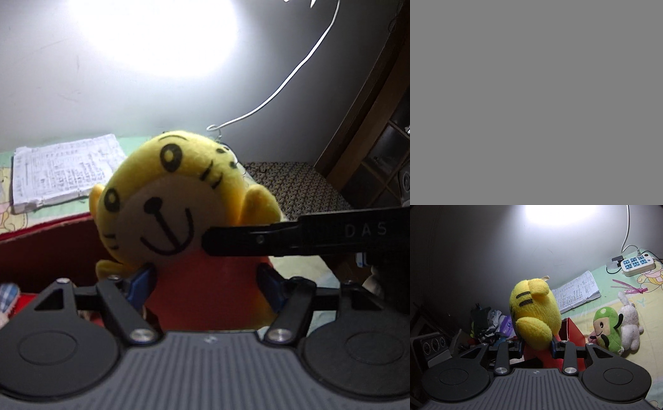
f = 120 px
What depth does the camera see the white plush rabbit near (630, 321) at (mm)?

238 mm

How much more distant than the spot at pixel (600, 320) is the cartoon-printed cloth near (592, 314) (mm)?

170 mm

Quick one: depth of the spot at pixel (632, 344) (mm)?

225 mm

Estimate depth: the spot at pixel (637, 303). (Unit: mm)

297 mm

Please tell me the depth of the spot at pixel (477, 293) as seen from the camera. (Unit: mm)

964 mm

